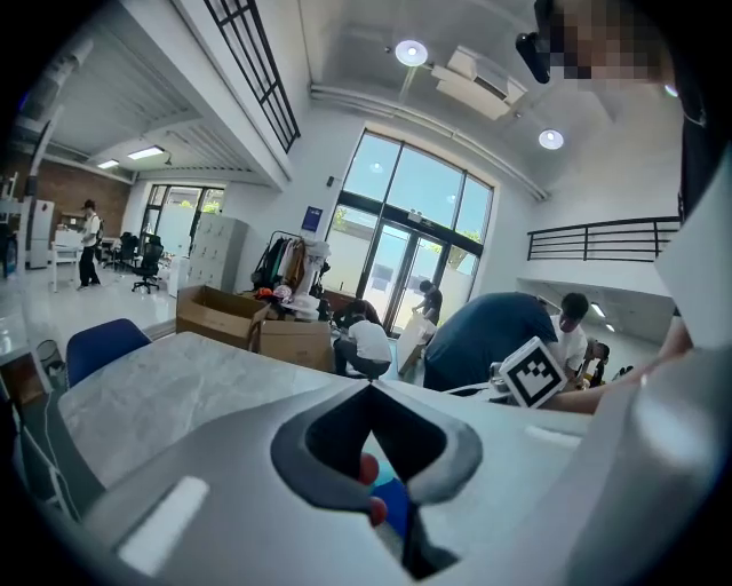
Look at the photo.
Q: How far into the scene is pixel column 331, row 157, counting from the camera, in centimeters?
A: 275.0 centimeters
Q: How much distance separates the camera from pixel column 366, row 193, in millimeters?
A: 3150 millimeters
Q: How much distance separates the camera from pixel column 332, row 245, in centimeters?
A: 325.2 centimeters
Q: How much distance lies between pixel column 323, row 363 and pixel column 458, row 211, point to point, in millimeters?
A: 3930 millimeters
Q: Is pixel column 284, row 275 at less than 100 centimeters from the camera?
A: no
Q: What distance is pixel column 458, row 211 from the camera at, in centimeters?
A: 336.0 centimeters
